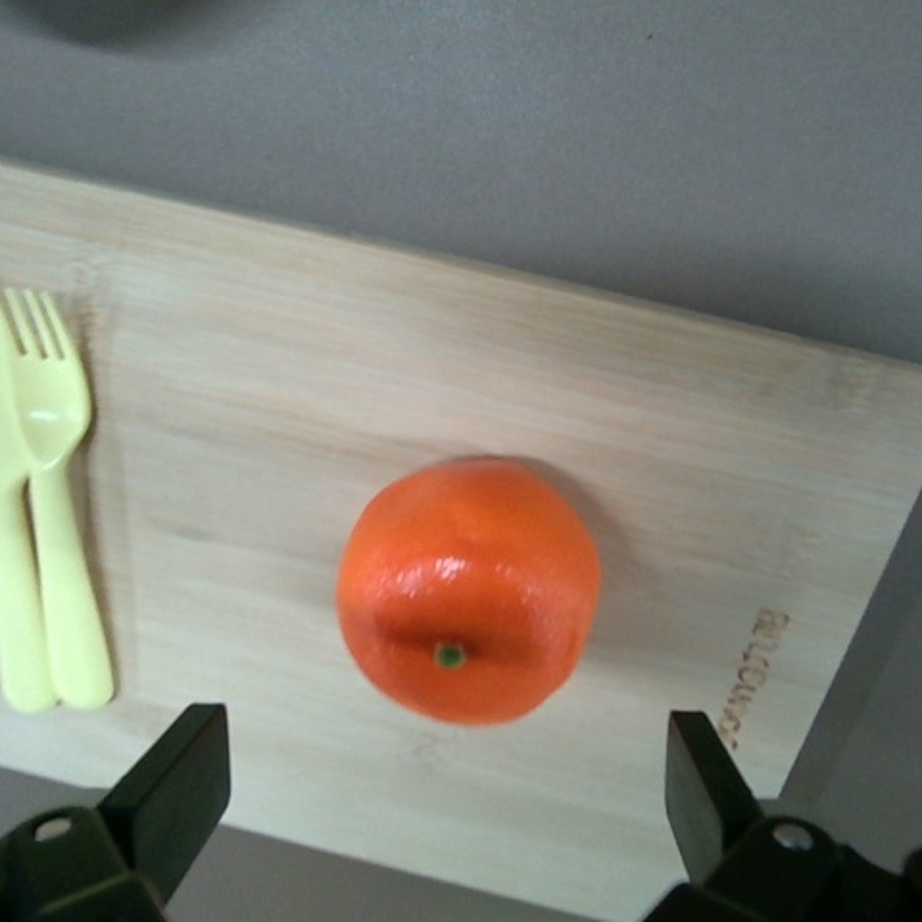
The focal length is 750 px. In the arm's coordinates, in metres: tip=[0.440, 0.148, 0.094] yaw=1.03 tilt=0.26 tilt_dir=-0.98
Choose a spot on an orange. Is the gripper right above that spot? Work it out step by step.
Orange: pixel (467, 584)
Spot straight below the gripper: (470, 664)
Offset right in the image ~ 0.000 m
Offset up in the image ~ 0.023 m
Image right, in the arm's axes = (cos(yaw), sin(yaw)) = (cos(1.03), sin(1.03)) = (0.515, 0.857)
Image up, in the arm's axes = (-sin(yaw), cos(yaw)) = (-0.857, 0.515)
Move = offset right * image right + offset up * image up = 0.000 * (0.515, 0.857) + 0.023 * (-0.857, 0.515) = (-0.020, 0.012) m
Goal = tip + move = (0.440, 0.148) + (-0.020, 0.012) = (0.420, 0.160) m
Length of the move = sqrt((-0.020)**2 + 0.012**2) = 0.023 m
Lined up (within 0.02 m)? 0.023 >= 0.02, so no
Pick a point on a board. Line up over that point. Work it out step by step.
Board: pixel (452, 363)
Spot straight below the gripper: (470, 664)
Offset right in the image ~ -0.011 m
Offset up in the image ~ 0.069 m
Image right, in the arm's axes = (cos(yaw), sin(yaw)) = (cos(1.03), sin(1.03)) = (0.515, 0.857)
Image up, in the arm's axes = (-sin(yaw), cos(yaw)) = (-0.857, 0.515)
Move = offset right * image right + offset up * image up = -0.011 * (0.515, 0.857) + 0.069 * (-0.857, 0.515) = (-0.065, 0.026) m
Goal = tip + move = (0.440, 0.148) + (-0.065, 0.026) = (0.375, 0.174) m
Length of the move = sqrt((-0.065)**2 + 0.026**2) = 0.070 m
Lined up to begin with (within 0.02 m)? 0.070 >= 0.02, so no
